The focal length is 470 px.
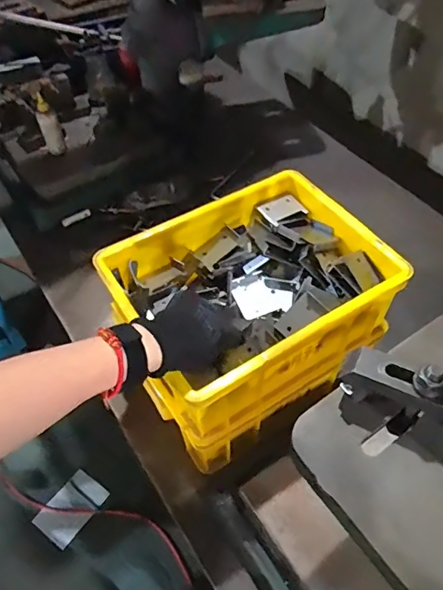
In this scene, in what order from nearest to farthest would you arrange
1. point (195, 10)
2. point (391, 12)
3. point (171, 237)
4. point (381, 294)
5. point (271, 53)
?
point (381, 294), point (171, 237), point (195, 10), point (391, 12), point (271, 53)

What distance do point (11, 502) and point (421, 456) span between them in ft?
4.272

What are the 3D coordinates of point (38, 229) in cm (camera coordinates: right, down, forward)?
(-39.1, -14.0, 102.7)

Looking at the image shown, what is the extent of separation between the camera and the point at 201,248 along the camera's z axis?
69.9 cm

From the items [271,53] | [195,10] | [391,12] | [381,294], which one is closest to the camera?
[381,294]

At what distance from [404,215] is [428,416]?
778 mm

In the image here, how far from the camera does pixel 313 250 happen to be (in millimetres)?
649

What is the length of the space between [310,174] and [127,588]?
115.5 centimetres

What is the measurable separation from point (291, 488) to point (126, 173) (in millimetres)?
772

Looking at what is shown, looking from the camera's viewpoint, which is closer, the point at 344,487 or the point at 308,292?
the point at 344,487

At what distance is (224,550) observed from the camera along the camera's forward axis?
59.6cm

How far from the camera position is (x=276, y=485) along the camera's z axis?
0.590 m

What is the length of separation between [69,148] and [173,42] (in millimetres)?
329

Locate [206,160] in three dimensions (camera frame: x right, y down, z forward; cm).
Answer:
(-3.5, -31.6, 113.0)

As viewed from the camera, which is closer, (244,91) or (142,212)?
(142,212)

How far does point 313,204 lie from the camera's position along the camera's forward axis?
697mm

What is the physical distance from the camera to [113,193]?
3.540 ft

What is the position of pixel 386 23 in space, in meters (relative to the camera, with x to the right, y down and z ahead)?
(0.455, -0.746, 1.308)

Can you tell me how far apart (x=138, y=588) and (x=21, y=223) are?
952 millimetres

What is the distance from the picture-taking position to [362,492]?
38.5 cm

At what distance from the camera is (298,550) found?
1.772ft

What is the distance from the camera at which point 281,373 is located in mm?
592

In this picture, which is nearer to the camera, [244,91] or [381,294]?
[381,294]
